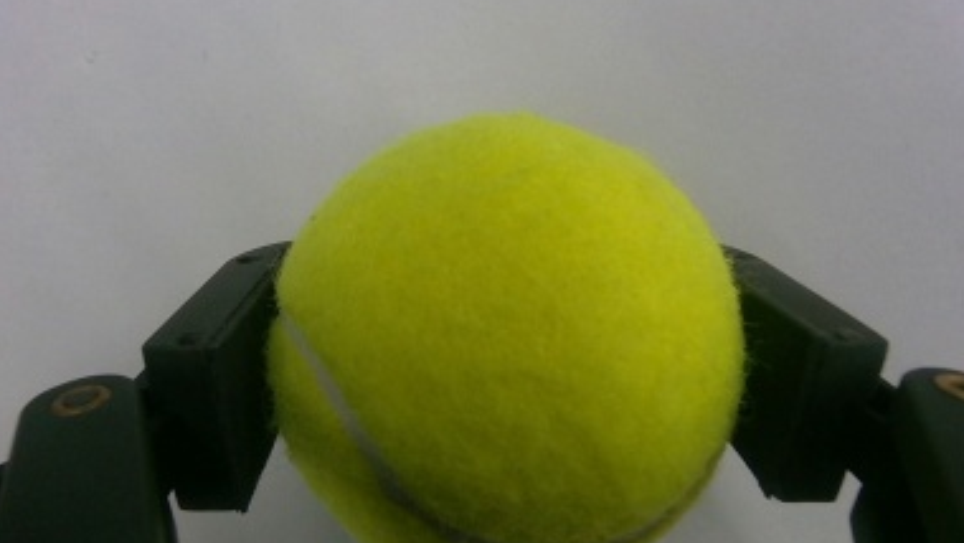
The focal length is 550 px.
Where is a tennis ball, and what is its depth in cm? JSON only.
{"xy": [506, 348], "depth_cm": 6.2}
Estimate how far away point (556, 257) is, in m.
0.065
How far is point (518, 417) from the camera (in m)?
0.062
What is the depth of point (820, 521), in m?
0.125
